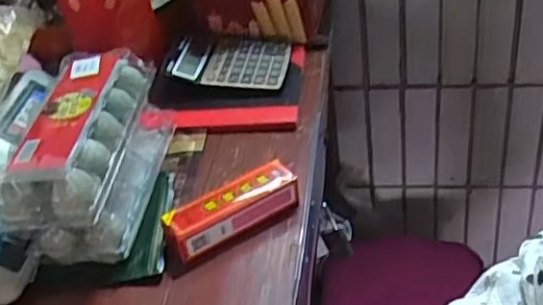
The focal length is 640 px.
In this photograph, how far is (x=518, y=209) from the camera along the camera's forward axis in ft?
3.480

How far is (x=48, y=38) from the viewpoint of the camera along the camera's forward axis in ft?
2.697

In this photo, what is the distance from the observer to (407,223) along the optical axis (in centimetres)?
109.3

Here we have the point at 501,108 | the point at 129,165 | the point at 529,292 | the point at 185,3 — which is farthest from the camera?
the point at 501,108

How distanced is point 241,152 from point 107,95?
15.8 cm

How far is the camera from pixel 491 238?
109.8cm

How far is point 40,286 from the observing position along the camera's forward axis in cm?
59.1

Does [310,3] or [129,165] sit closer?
[129,165]

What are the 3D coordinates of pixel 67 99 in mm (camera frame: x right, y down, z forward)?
(-185, -48, 591)

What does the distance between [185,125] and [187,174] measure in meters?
0.061

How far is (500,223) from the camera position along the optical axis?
3.532 ft

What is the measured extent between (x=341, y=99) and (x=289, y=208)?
1.204 ft

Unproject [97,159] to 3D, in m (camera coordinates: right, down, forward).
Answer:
(-0.151, 0.006, 0.564)

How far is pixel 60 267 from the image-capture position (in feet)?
1.954

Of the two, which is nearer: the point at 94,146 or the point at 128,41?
the point at 94,146

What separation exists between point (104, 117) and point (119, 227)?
0.331 ft

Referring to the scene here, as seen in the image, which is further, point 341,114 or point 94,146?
point 341,114

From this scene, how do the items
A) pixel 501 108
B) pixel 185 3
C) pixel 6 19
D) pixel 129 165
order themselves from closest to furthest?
1. pixel 129 165
2. pixel 6 19
3. pixel 185 3
4. pixel 501 108

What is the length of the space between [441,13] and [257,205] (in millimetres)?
416

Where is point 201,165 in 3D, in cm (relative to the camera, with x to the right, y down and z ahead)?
(-7.5, 1.3, 68.9)

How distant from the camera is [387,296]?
0.949 metres

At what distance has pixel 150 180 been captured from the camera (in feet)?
2.120

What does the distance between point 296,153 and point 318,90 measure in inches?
3.34
